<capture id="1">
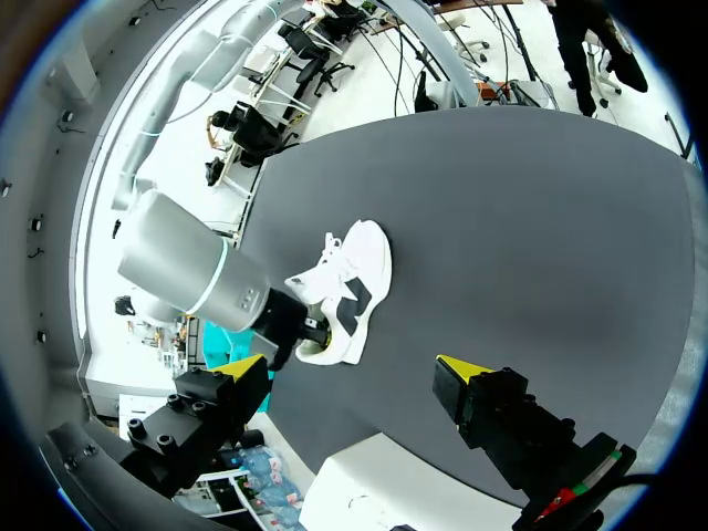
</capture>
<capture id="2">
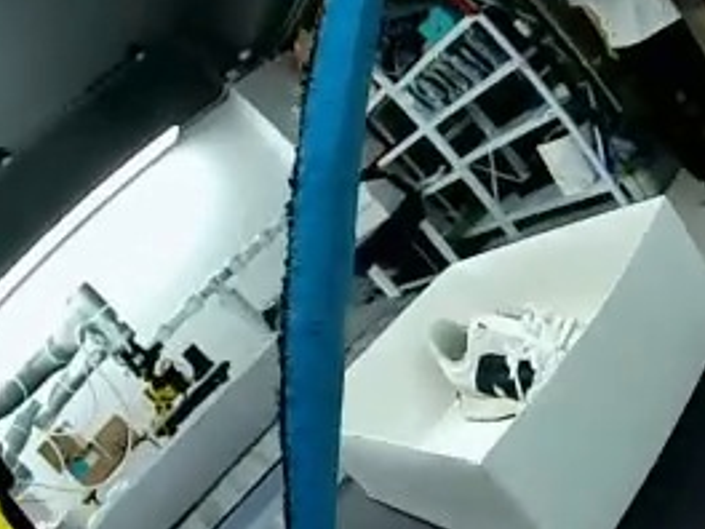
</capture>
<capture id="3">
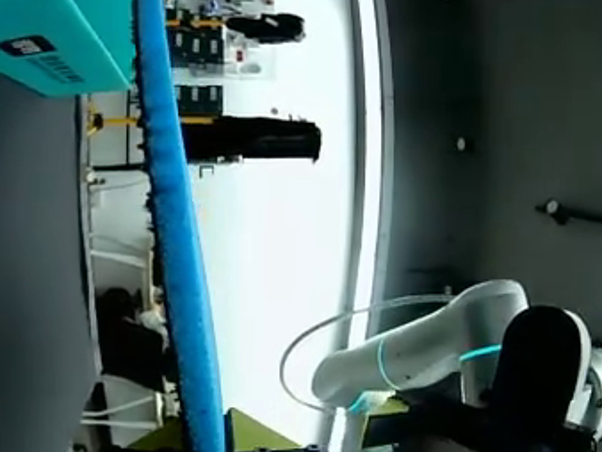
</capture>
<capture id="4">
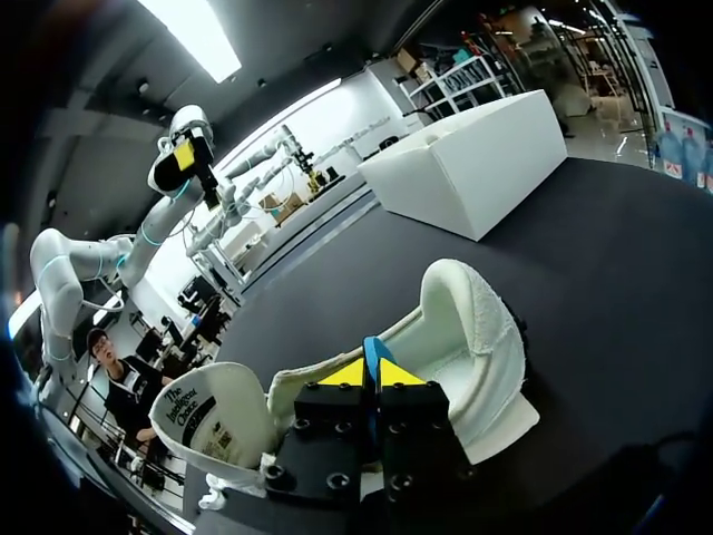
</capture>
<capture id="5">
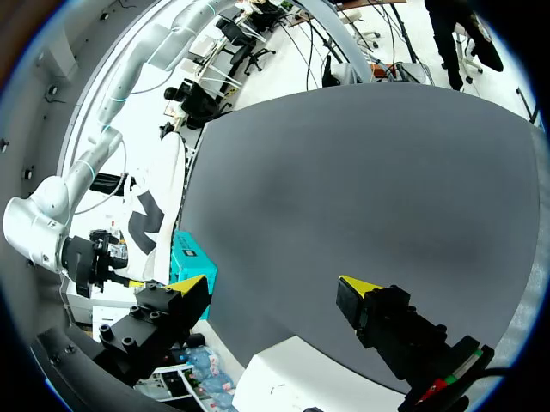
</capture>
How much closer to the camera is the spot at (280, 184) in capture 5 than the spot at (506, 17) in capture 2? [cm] 248.2 cm.
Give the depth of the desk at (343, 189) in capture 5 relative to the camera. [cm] 37.1 cm.
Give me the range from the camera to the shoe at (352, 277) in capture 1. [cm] 46.1 cm.
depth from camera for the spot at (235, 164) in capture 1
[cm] 274.4 cm.
